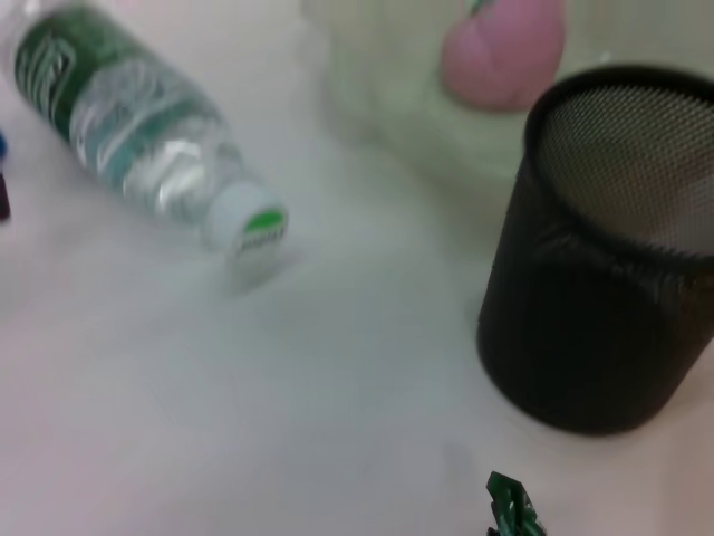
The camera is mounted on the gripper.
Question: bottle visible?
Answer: Yes

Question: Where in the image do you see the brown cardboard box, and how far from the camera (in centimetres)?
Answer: I can't find the brown cardboard box in this picture.

